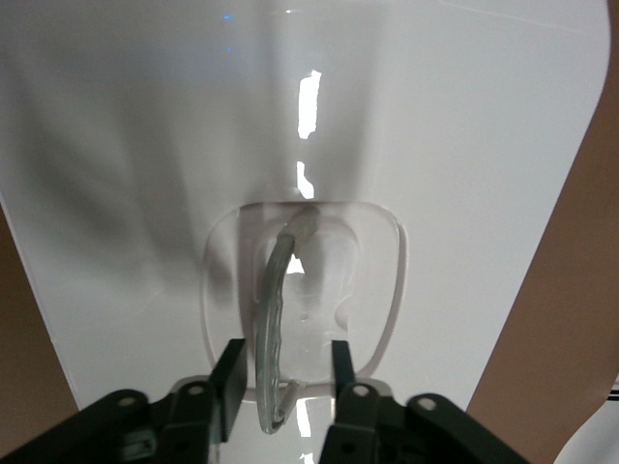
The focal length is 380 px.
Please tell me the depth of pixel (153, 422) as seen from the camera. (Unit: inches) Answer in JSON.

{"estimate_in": 4.3}

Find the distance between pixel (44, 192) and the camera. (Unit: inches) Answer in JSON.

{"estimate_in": 6.4}

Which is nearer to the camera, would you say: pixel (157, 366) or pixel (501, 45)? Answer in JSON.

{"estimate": "pixel (501, 45)"}

